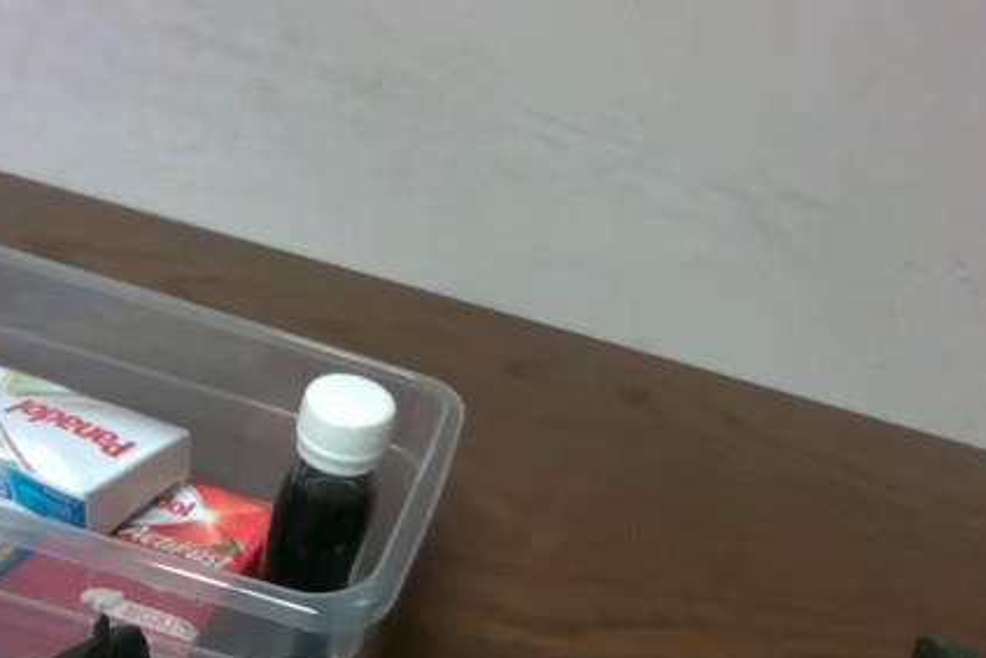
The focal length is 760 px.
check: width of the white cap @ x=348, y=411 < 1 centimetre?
no
